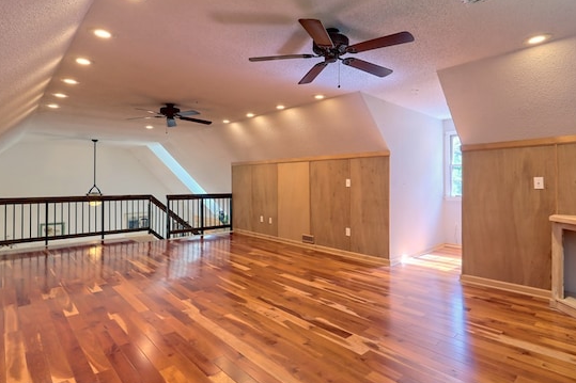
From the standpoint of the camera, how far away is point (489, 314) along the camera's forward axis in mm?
3046

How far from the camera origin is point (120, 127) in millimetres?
7042

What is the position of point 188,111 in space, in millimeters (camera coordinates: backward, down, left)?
(-5099, -1280, 1573)

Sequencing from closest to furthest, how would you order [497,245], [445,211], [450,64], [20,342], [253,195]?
[20,342]
[450,64]
[497,245]
[445,211]
[253,195]

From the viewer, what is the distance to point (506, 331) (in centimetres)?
269

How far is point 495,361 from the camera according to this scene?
7.38 ft

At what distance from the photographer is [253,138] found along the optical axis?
6.72 metres

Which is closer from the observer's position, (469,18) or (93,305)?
(469,18)

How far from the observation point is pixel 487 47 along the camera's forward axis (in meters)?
2.77

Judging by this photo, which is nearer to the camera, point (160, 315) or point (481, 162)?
point (160, 315)

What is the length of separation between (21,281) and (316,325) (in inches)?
150

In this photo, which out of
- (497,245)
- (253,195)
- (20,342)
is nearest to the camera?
(20,342)

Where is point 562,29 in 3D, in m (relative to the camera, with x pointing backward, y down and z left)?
(-2.41, -1.29, -2.18)

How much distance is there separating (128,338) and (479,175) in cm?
410

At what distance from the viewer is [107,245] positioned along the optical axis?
6.20 metres

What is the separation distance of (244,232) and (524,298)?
567 cm

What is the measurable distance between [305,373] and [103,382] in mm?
1274

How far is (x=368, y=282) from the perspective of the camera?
4.08m

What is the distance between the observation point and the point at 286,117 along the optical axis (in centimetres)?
558

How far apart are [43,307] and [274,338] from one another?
2413 mm

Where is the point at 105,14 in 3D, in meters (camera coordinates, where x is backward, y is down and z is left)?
(-2.34, -1.30, 1.33)

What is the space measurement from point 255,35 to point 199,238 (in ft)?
17.2

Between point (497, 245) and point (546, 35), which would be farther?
point (497, 245)
